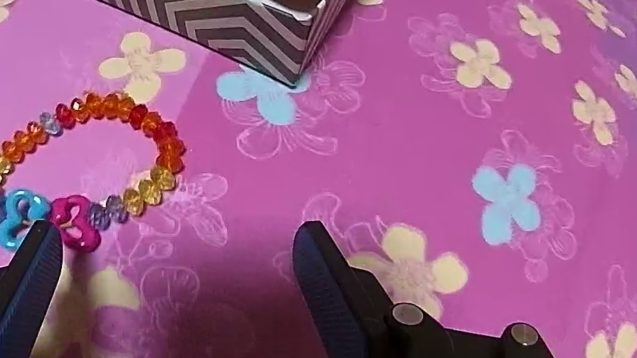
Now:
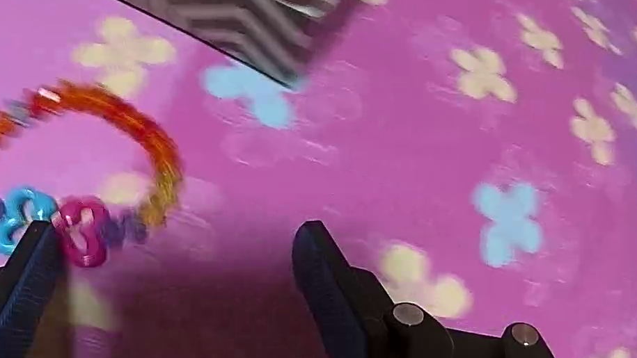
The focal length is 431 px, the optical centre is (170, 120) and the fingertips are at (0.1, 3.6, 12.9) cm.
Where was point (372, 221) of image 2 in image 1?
[371, 206]
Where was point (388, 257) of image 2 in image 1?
[388, 239]
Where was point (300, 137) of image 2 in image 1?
[302, 131]
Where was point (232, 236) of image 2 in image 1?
[241, 223]
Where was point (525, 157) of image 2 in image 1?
[522, 140]
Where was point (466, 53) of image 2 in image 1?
[462, 45]
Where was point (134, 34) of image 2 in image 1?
[150, 46]
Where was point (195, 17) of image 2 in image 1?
[204, 28]
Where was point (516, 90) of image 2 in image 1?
[512, 77]
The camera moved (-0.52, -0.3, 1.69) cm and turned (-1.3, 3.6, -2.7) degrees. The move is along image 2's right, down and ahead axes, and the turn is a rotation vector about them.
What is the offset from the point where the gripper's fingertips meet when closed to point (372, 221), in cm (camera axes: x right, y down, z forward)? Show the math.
In image 1: (371, 206)
Lens distortion: significant, but it mostly cancels in the depth
Without the rotation = (371, 206) rotated by (1.3, -3.6, 2.7) degrees = (334, 202)
Shift in x = 334 - 372 = -38 px
Pixels from centre = 334 - 170 = 164 px
Depth = (focal length × move right - pixels from centre × move ahead) / shift = (431 × (-0.52) - 164 × 1.69) / (-38) = (-224.12 - 277.16) / (-38) = -501.28 / (-38) = 13.2 cm
Right of the camera ≈ 6.8 cm
Down from the camera ≈ 3.4 cm
Offset = (right, down, depth) - fingertips = (6.8, 3.4, 13.2) - (0.1, 3.6, 12.9) = (6.7, -0.2, 0.3) cm
Would closing now pinch that exact spot? no
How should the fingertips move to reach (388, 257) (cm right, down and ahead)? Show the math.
In image 1: (388, 239)
Lens distortion: too large to triangulate
Depth ≈ 12.1 cm
Right of the camera ≈ 7.0 cm
Down from the camera ≈ 4.4 cm
Offset = (right, down, depth) - fingertips = (7.0, 4.4, 12.1) - (0.1, 3.6, 12.9) = (6.9, 0.8, -0.8) cm
Would closing now pinch that exact spot? no
